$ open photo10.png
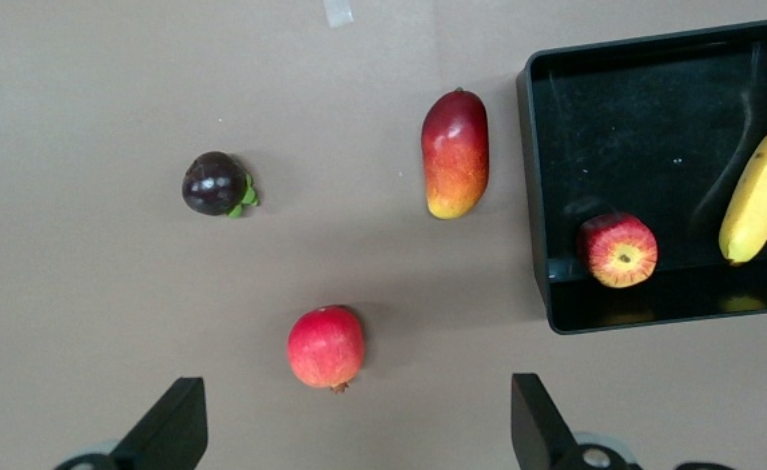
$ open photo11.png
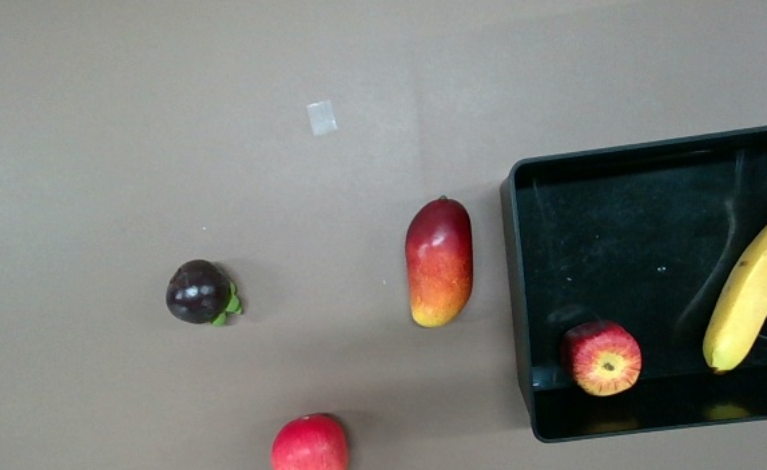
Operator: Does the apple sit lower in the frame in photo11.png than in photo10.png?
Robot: yes
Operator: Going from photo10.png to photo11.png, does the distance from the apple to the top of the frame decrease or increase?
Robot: increase
